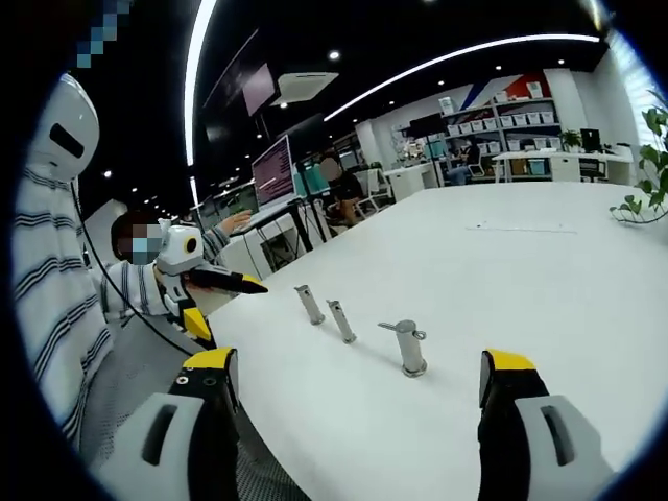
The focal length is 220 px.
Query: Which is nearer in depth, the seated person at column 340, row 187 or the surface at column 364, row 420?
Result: The surface at column 364, row 420.
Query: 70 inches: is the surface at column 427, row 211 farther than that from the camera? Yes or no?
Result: No.
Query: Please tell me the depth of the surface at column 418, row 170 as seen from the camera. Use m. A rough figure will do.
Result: 3.46 meters.
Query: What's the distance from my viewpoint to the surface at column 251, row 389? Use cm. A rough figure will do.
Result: 24 centimeters.
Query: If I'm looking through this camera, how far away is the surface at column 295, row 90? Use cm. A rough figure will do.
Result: 252 centimeters.
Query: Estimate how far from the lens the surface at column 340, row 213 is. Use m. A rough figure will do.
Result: 2.50 meters.
